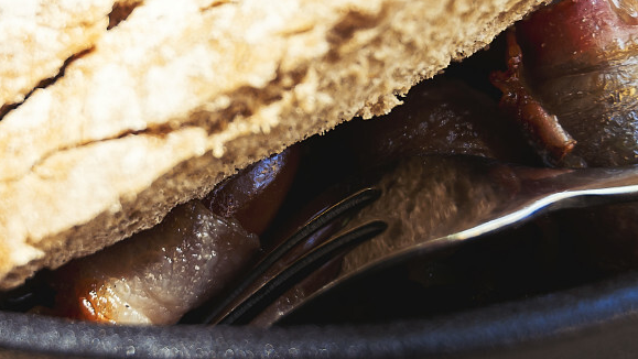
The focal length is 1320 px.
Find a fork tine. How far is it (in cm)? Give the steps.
Pixel: (288, 254)
Endpoints: (199, 322), (376, 187)
Span in pixels = sqrt((376 - 199)**2 + (322 - 187)**2) = 223 px
Real span ~ 3.0 cm
Distance from the camera = focal length * real span / span in pixels = 1320 * 3.0 / 223 = 17.8 cm
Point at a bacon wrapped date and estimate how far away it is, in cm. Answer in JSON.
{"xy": [606, 113], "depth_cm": 18.7}
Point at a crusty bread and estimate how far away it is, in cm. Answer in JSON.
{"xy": [349, 3], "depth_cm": 15.4}
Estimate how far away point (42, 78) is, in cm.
16.1
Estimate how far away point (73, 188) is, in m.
0.157
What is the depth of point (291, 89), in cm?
15.8
